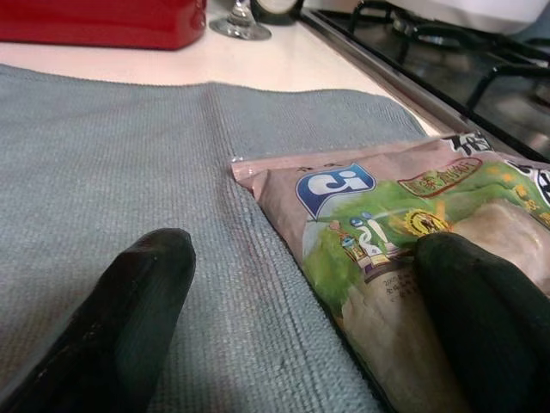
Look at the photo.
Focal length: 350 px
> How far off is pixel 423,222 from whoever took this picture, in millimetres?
About 114mm.
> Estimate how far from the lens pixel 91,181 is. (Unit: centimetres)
About 15.1cm.
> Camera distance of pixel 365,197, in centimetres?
About 12.7cm.
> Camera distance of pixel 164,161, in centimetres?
About 16.8cm.
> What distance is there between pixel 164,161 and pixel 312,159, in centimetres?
About 7.1cm.
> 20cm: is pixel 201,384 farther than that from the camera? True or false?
False.
